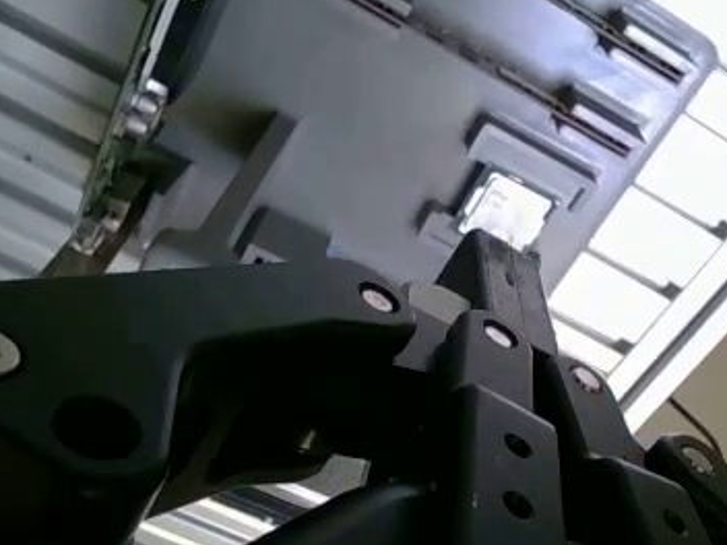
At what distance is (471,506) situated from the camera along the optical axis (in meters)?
0.077

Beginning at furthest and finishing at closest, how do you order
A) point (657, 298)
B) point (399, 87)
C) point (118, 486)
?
point (657, 298) > point (399, 87) > point (118, 486)

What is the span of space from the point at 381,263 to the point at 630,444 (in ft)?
0.926

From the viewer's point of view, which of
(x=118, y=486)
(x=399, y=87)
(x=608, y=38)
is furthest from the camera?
(x=399, y=87)

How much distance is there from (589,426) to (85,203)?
24.0 centimetres

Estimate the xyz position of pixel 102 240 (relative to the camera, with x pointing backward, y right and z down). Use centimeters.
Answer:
(-32.2, -9.8, -1.2)

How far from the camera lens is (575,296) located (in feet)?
1.300

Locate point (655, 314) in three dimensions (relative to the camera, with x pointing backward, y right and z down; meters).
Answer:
(-0.396, 0.147, 0.021)

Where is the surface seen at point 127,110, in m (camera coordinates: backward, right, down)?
(-0.293, -0.080, -0.055)

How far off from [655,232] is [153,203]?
8.85 inches

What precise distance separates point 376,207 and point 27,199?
16.5 centimetres

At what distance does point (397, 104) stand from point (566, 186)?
8.2cm

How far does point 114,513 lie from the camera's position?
69 mm

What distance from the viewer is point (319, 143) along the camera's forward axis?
14.35 inches

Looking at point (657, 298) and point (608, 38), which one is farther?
point (657, 298)

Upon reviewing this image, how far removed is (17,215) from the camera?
0.409 metres

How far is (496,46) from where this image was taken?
33.5 cm

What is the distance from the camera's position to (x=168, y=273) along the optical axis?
9.6 cm

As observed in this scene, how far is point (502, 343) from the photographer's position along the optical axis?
118 millimetres

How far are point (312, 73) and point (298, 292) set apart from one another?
0.259 meters

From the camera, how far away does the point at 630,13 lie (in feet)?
1.057

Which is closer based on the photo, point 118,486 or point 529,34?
point 118,486

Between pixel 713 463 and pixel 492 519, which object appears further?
pixel 713 463
